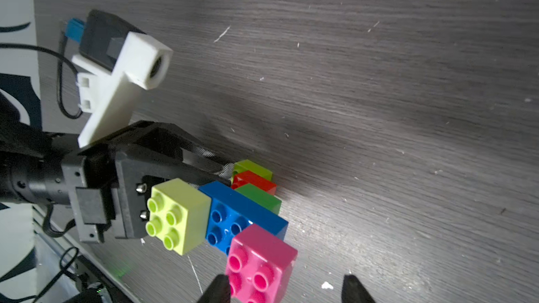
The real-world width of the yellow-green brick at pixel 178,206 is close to 34 mm.
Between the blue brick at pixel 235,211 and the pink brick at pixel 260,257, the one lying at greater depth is the blue brick.
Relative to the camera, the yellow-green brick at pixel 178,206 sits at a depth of 135 mm.
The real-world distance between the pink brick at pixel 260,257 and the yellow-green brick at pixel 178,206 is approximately 58 mm.
